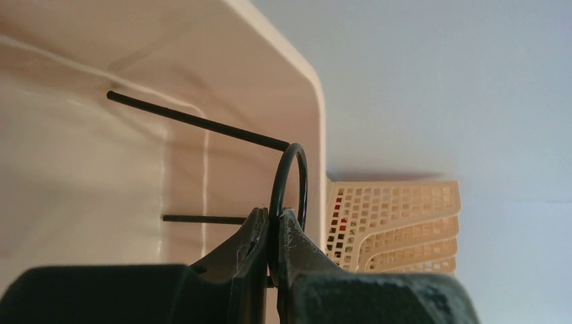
Work out how far the spot at pixel <458, 231> is from the camera's viewpoint. Measure in inches. Leave out the unit.
24.3
Work out how far the spot at pixel <454, 36> is from the camera's viewpoint. Measure in inches. Leave out the unit.
11.2
Work out how far the spot at pixel <49, 86> is from the camera's viewpoint. Measure in inches. Leave out the unit.
7.0
Work out how far the spot at pixel <183, 261> is from the camera's viewpoint. Measure in inches. Leave out the unit.
10.3
Work out how far the spot at pixel <290, 18> is from the camera's viewpoint. Measure in inches. Leave out the unit.
11.4
